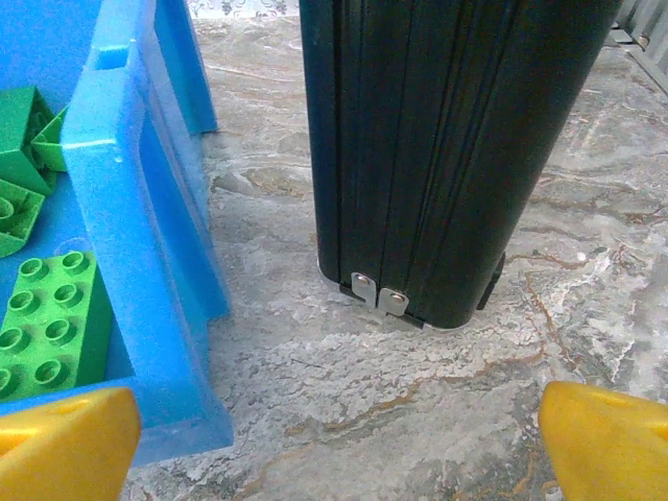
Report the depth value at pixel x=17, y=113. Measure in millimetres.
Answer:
214 millimetres
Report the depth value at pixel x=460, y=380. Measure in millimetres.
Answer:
159 millimetres
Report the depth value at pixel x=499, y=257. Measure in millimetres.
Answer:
125 millimetres
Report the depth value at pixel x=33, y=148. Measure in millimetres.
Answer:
210 millimetres
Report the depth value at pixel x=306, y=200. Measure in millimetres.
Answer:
222 millimetres
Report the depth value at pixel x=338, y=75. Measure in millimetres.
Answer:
95 millimetres
